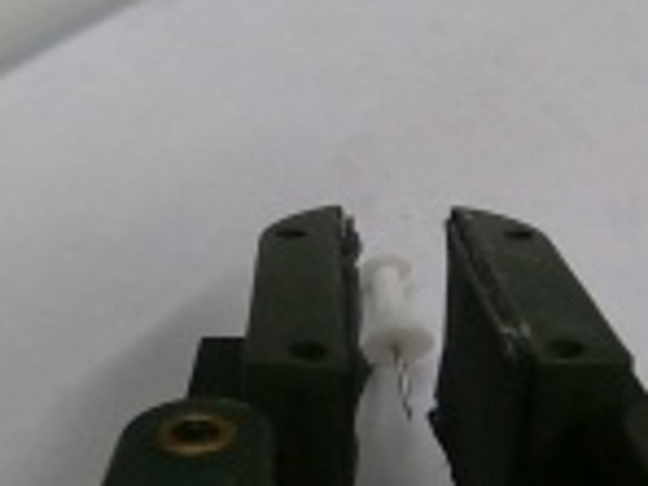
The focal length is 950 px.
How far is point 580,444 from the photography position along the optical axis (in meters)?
0.075

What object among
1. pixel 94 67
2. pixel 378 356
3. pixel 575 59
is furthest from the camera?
pixel 575 59

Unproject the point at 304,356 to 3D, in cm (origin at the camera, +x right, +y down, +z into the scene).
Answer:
(-0.2, 0.9, 7.6)

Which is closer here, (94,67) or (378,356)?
(378,356)

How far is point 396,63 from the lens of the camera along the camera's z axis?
0.507 ft

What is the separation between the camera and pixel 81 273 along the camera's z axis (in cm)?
12.1

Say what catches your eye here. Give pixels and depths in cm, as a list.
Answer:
- small white push pin (396,313): 11.6 cm

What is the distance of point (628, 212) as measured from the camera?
147 millimetres

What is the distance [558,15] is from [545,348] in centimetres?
10.9

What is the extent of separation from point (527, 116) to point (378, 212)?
34 mm

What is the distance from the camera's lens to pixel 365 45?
15.5 centimetres

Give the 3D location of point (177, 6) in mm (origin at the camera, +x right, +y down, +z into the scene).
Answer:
(-23, -37, 151)

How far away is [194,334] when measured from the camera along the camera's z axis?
0.120 meters

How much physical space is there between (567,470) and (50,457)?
0.198 ft

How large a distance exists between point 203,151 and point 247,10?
0.099ft

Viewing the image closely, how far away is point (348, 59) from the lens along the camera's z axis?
0.153 meters

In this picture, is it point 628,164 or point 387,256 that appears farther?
point 628,164

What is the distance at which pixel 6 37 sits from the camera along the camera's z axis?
0.460ft
